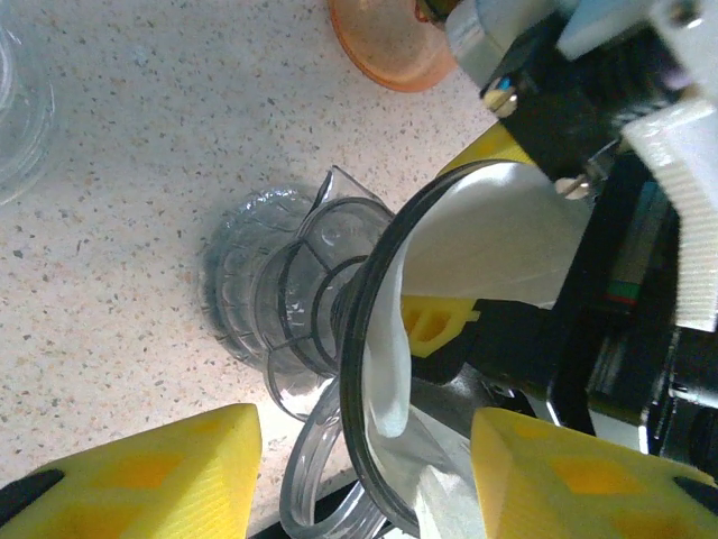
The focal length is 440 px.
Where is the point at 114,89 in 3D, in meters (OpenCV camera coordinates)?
(-0.127, -0.093, 0.224)

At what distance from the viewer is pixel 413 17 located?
314 millimetres

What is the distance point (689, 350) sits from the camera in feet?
0.331

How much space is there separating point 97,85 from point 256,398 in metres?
0.191

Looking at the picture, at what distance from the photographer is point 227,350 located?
0.255 m

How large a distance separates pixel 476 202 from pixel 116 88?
0.205m

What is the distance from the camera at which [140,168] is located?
0.231m

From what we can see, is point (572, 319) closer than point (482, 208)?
Yes

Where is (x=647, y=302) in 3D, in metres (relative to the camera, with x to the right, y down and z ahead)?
(0.063, 0.007, 0.094)

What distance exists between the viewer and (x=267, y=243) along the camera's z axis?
0.873ft

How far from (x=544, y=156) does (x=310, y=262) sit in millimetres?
100

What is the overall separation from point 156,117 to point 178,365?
0.136m

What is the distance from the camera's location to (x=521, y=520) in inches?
2.60

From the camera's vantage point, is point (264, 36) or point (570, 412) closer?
point (570, 412)

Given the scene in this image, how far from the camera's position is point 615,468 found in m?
0.066

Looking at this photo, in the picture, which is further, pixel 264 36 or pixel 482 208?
pixel 264 36

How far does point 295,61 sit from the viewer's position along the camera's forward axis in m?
0.272

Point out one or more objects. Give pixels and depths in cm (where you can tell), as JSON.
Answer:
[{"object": "orange dish", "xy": [393, 46], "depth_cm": 30.6}, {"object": "white coffee filter", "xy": [494, 240]}]
